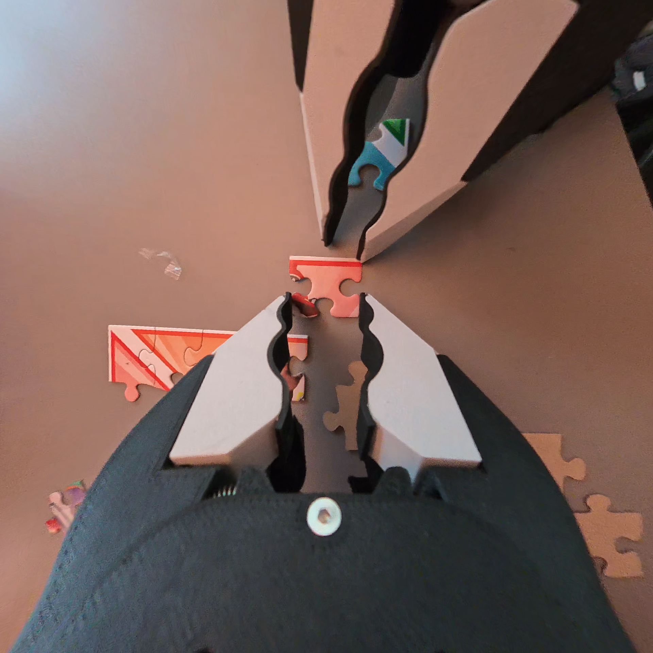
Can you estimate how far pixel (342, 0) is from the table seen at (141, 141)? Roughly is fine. about 148 millimetres
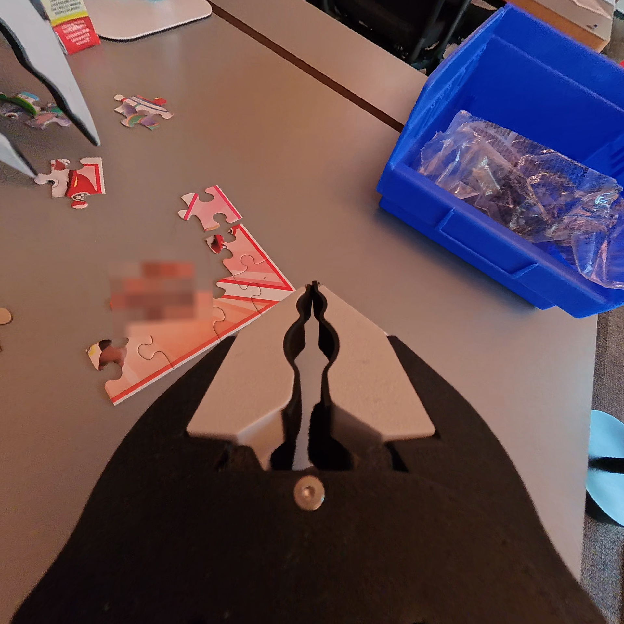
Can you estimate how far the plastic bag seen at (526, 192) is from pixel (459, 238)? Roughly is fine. about 57 millimetres
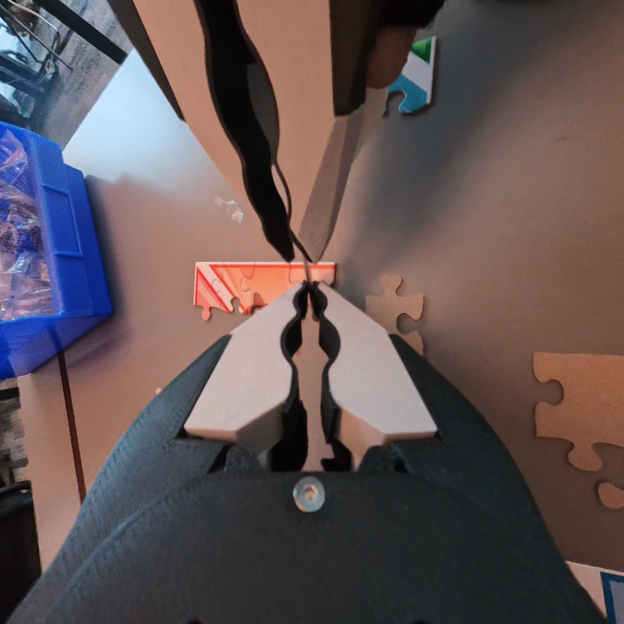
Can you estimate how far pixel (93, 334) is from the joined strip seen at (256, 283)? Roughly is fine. about 250 millimetres
